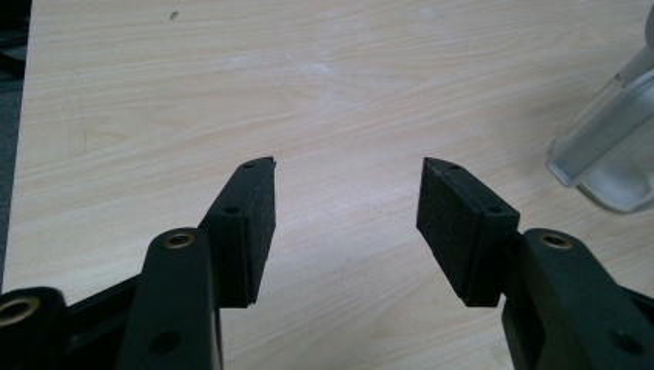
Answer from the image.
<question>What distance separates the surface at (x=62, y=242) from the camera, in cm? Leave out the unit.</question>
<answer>17.3</answer>
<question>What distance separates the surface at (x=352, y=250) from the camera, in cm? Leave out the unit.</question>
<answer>18.9</answer>
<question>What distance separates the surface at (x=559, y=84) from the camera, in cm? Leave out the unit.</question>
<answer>31.7</answer>
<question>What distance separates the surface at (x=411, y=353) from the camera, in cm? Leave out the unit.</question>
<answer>16.1</answer>
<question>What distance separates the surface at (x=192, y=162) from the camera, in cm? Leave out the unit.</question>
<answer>21.2</answer>
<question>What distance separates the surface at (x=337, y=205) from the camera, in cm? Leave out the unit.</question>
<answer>20.6</answer>
